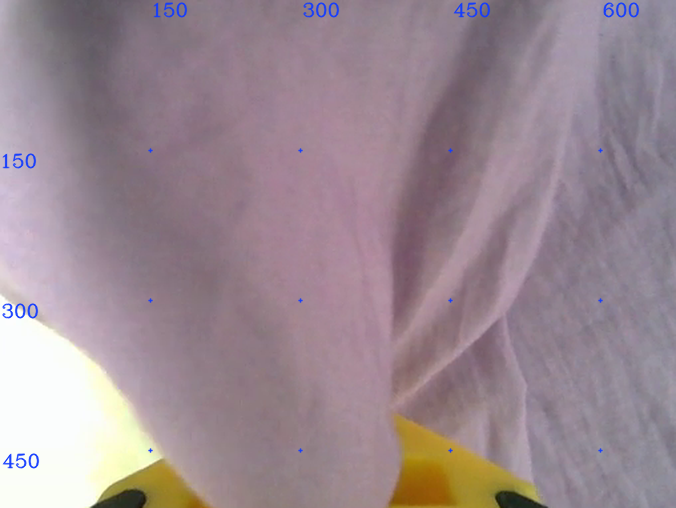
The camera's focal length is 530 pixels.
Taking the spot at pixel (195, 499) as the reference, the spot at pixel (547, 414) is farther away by 0.058 meters.
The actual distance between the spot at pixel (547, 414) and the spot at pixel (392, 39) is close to 0.090 meters.
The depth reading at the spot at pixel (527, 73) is 0.104 meters.
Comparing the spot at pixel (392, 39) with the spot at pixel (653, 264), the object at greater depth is the spot at pixel (653, 264).
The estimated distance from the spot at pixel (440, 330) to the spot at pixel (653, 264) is 0.056 meters.
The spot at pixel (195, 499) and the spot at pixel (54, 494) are 0.045 meters apart.
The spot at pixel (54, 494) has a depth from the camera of 0.092 meters.
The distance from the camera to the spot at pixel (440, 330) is 0.111 meters.
